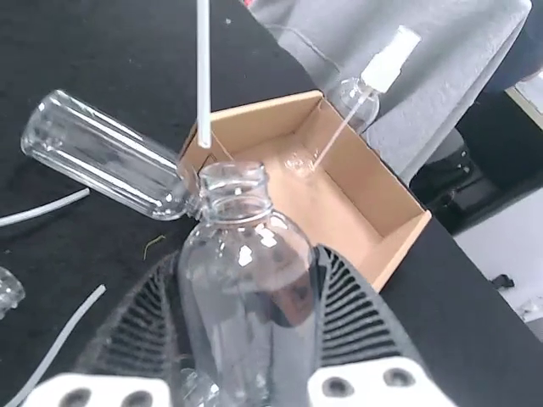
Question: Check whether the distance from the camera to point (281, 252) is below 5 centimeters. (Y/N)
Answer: N

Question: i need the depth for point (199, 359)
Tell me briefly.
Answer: Somewhere near 10.9 centimeters.

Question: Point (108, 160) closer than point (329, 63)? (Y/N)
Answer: Y

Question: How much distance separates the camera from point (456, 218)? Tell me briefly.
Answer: Somewhere near 149.8 centimeters.

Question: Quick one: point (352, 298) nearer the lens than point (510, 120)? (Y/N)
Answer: Y

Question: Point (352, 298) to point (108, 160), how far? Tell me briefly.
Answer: Looks like 18.1 centimeters.

